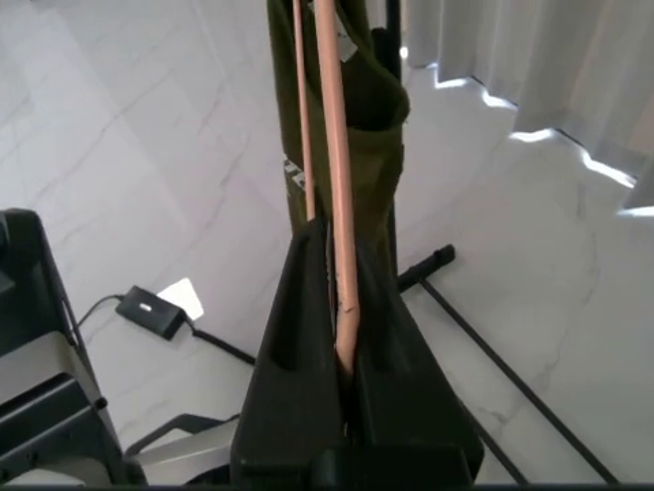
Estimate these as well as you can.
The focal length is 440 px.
Say the depth of point (438, 42). [cm]
=> Approximately 161 cm
What is the direct line distance between point (601, 389) and point (438, 42) (cm)?
=> Approximately 122 cm
Point (515, 102) nearer to the lens than point (594, 345)? True or false?
=> False
